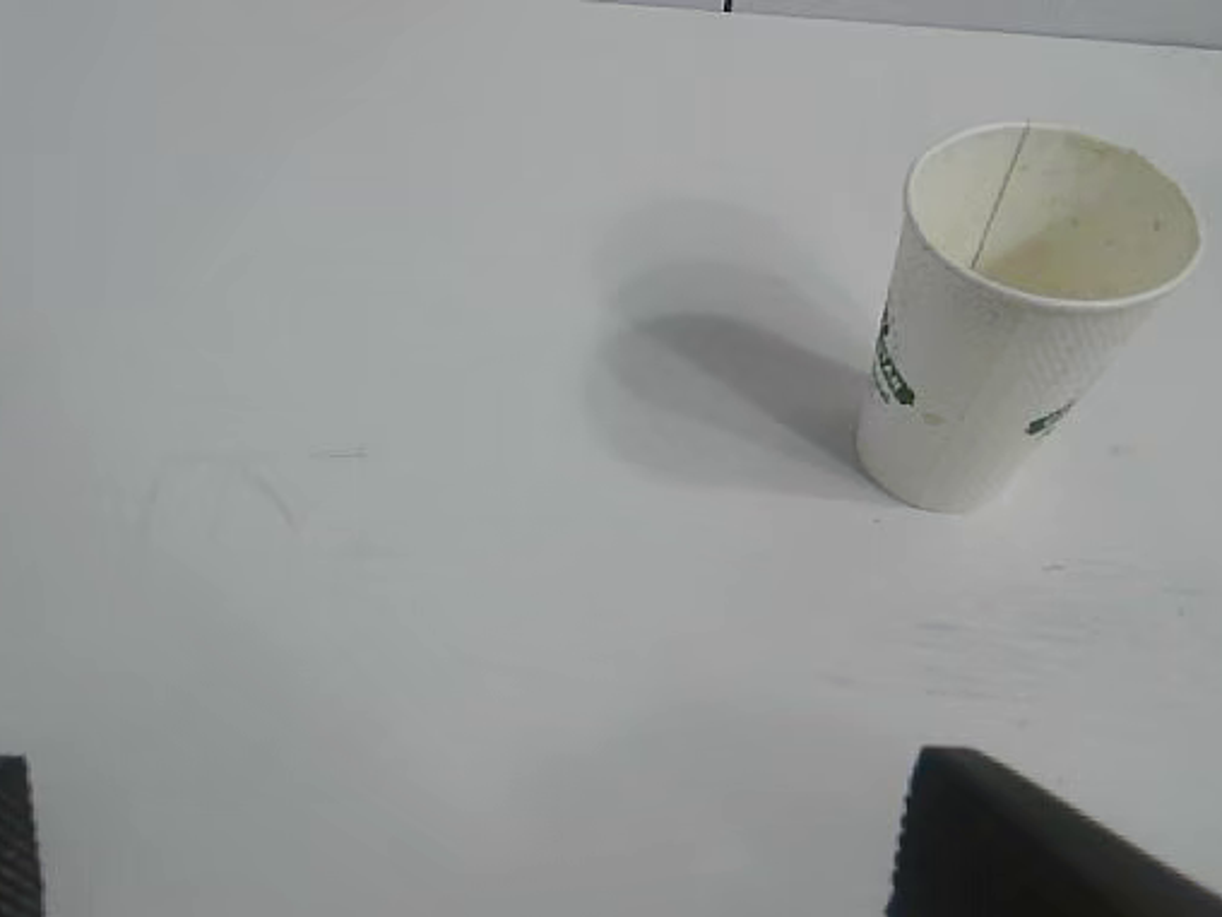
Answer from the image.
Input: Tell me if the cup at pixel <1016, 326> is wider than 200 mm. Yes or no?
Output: No.
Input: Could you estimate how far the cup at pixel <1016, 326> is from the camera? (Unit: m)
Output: 0.367 m.
